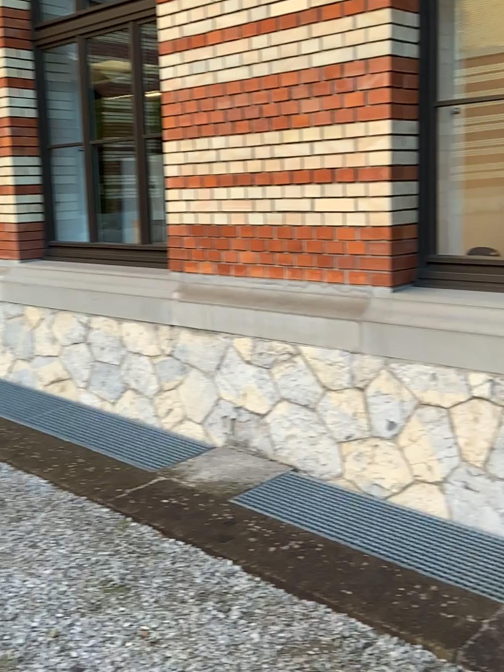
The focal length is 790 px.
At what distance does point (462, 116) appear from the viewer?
4110 mm

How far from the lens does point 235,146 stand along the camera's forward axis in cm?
423

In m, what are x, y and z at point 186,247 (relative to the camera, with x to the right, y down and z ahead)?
(-0.39, -0.52, 4.62)

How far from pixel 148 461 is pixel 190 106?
199cm

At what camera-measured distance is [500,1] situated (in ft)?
12.8

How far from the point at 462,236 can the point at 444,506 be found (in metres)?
1.43

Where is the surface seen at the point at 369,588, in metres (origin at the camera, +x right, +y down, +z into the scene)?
(0.43, 0.91, 2.97)

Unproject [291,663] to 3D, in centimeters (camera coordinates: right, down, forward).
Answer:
(12, 103, 259)

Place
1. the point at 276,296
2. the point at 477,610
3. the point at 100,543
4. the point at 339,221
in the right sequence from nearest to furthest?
the point at 477,610
the point at 100,543
the point at 339,221
the point at 276,296

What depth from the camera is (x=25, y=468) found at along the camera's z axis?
4246mm

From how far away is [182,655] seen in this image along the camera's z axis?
263 centimetres

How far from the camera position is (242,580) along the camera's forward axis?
3078 millimetres

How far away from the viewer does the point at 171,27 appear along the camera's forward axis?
442cm

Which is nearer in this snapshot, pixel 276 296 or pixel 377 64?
pixel 377 64

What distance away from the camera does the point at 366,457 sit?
387 cm

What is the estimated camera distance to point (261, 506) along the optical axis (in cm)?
369

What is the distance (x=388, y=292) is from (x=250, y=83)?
136 centimetres

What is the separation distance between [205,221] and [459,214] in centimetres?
140

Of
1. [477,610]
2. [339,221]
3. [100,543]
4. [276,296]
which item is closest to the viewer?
[477,610]

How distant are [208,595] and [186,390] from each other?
180 cm

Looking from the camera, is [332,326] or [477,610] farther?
[332,326]

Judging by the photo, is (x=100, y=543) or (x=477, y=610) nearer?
(x=477, y=610)

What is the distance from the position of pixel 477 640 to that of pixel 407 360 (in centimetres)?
129
